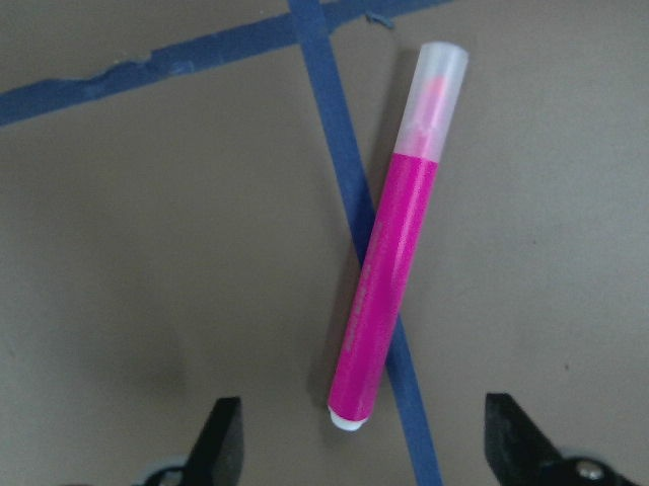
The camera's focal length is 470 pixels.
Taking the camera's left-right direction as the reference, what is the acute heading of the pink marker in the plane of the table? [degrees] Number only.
76
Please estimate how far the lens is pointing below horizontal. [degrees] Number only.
79
